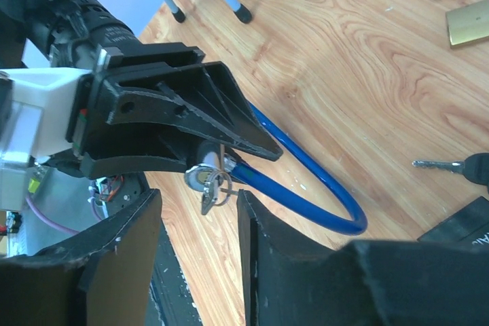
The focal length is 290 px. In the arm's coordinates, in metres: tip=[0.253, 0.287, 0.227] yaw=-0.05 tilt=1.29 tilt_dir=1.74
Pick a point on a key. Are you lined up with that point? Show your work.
Key: at (477, 168)
Where the gripper would land if lowered vertically: (325, 231)
Gap right in the image ≈ 0.132 m
Gap up in the image ≈ 0.042 m
Image right, in the arm's axes = (cos(yaw), sin(yaw)) = (cos(-0.05), sin(-0.05)) = (0.999, -0.050)
Image up, in the arm's axes = (-sin(yaw), cos(yaw)) = (0.050, 0.999)
Move = gap right × image right + gap up × image up = 0.132 × (0.999, -0.050) + 0.042 × (0.050, 0.999) = (0.134, 0.035) m
New position = tip + move = (0.253, 0.287) + (0.134, 0.035) = (0.387, 0.322) m
Distance to move = √(0.134² + 0.035²) = 0.138 m
Lined up (within 0.02 m)? 0.138 ≥ 0.02, so no
